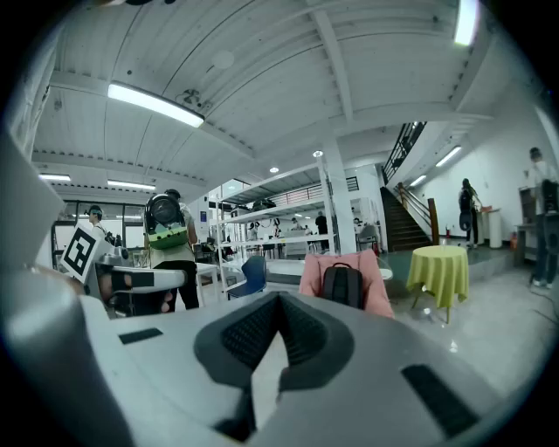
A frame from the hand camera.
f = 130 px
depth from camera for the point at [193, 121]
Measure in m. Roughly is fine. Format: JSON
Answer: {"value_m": 1.2}
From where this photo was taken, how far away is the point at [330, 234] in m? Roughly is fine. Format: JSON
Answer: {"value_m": 1.4}
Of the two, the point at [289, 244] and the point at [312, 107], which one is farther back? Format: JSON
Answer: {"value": "point at [289, 244]"}
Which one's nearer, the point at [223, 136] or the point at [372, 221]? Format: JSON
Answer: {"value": "point at [223, 136]"}
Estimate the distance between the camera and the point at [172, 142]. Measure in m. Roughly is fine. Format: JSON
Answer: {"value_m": 1.7}
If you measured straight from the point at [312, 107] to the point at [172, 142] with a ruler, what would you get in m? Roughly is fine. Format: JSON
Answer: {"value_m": 2.4}
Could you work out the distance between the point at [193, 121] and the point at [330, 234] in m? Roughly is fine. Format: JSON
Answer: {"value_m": 2.1}
